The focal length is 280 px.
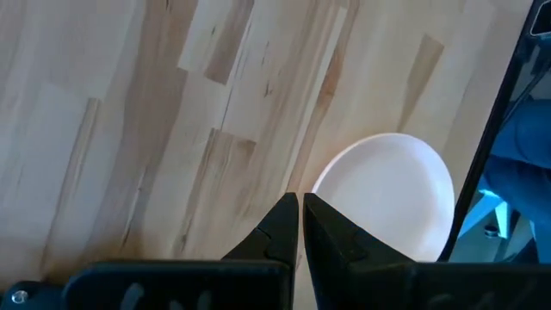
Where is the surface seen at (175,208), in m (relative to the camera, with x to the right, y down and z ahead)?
(-0.093, 0.047, 0.254)

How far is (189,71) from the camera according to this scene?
9.50 inches

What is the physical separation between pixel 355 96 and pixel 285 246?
0.832 feet

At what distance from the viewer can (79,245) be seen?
0.23m

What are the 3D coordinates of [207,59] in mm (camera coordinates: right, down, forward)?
(-62, -86, 244)

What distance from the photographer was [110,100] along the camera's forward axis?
22.7 centimetres

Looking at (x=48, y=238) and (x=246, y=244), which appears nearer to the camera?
(x=246, y=244)

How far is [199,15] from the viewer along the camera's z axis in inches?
9.33

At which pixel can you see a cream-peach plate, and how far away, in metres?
(387, 198), 0.318 metres

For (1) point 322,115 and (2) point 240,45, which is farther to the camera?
(1) point 322,115

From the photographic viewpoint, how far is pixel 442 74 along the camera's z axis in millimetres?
318

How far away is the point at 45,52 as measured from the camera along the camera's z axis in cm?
21.0

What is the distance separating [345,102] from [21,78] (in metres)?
0.28

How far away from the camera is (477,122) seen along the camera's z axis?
34.3 centimetres

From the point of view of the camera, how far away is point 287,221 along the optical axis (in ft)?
0.26

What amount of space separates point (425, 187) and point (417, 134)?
0.208ft

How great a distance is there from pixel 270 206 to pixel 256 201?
0.054 feet
